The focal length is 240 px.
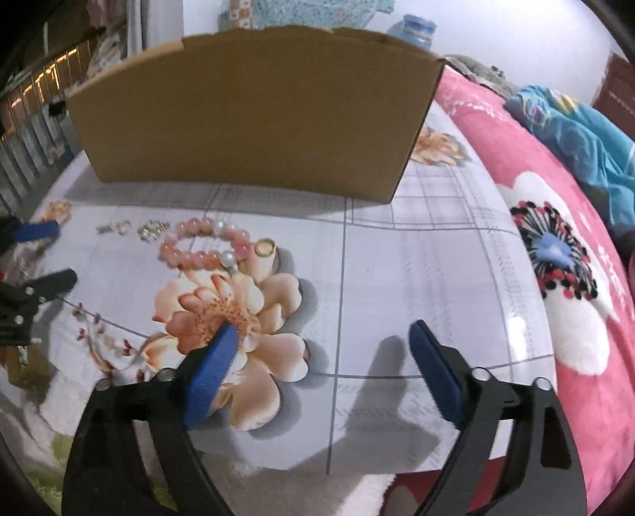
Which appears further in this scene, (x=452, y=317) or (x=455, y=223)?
(x=455, y=223)

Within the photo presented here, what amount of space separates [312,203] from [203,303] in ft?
0.331

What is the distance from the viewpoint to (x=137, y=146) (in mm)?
139

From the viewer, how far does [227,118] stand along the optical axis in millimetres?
125

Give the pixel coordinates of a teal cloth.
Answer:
[576,131]

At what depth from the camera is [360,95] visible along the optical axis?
10.9cm

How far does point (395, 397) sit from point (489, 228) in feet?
0.455

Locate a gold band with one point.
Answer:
(258, 250)

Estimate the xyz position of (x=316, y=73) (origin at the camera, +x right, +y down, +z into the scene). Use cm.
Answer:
(-0.5, -9.8, 9.9)

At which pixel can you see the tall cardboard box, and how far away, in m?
(254, 119), 0.126 m

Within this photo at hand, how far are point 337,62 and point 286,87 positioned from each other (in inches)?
1.23

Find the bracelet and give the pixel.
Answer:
[199, 258]

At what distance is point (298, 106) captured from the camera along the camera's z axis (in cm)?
11.8

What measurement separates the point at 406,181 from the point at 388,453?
198 millimetres

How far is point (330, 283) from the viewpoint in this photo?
0.141 meters

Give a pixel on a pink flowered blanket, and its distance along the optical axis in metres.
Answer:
(516, 167), 0.206 metres

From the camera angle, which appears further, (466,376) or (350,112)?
(350,112)

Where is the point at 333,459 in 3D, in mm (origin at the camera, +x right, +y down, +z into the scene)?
(4, 95, 90)

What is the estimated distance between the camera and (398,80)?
0.098m

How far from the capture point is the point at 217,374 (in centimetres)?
8.4

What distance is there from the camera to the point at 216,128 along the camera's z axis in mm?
132

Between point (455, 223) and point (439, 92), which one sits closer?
point (455, 223)
